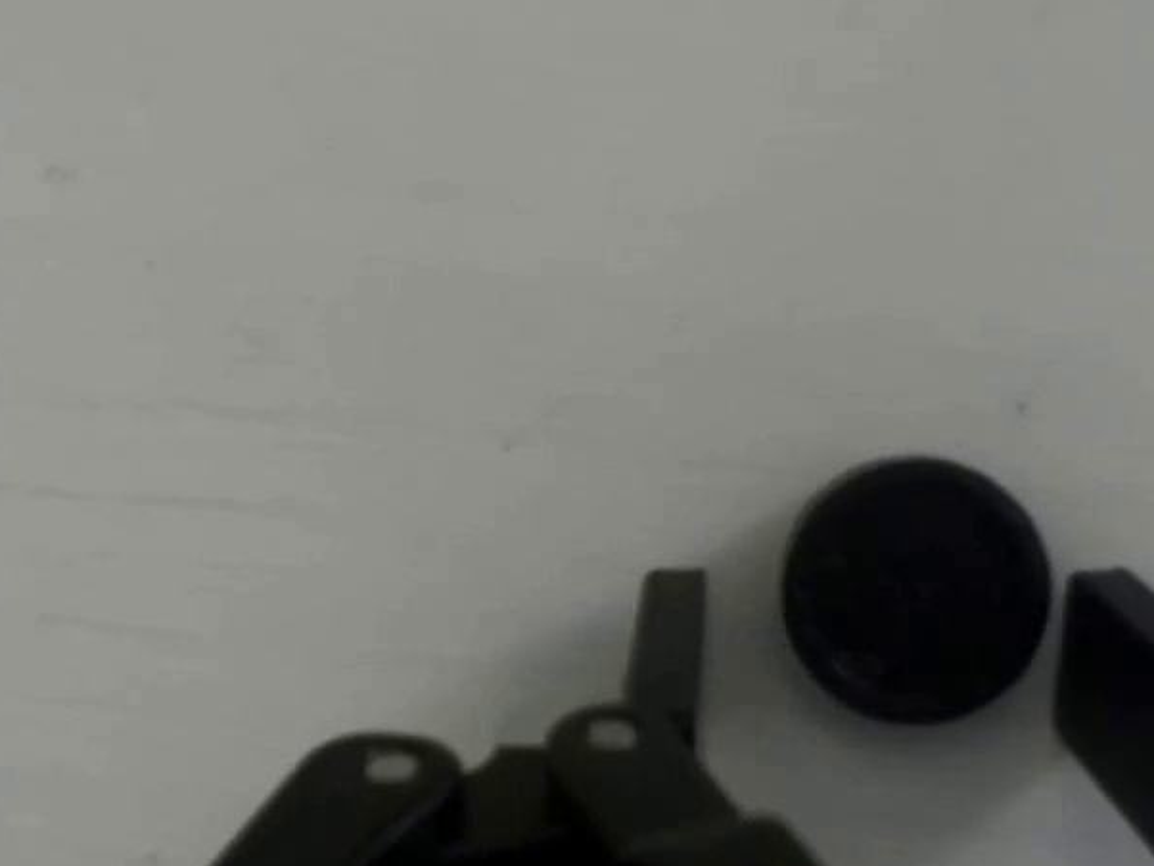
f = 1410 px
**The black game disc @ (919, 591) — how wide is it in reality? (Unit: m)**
I'd put it at 0.032 m.

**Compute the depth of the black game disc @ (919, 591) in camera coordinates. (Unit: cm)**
It's about 16.4 cm away.

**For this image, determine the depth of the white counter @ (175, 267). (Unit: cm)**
I'd say 16.8 cm.

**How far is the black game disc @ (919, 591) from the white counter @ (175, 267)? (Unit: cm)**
roughly 9.6 cm

